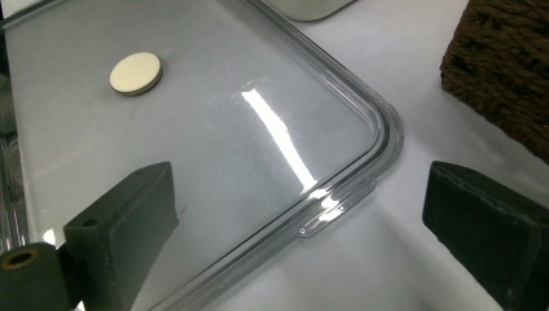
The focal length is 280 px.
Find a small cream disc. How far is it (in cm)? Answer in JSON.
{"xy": [135, 73], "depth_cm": 18.5}
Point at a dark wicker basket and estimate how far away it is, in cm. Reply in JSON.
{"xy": [512, 71], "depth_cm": 11.6}
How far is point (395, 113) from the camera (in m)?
0.146
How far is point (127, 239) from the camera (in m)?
0.065
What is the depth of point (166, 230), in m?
0.086
